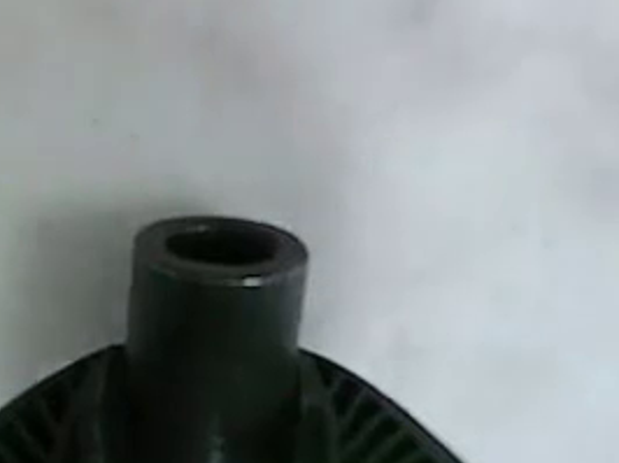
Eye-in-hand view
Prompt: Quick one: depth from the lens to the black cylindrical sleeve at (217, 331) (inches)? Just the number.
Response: 4.3

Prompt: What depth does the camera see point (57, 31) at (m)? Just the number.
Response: 0.118

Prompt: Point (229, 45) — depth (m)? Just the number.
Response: 0.120

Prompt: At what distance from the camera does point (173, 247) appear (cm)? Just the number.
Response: 11.6

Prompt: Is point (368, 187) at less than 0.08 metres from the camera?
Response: no

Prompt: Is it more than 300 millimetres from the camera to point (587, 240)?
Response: no

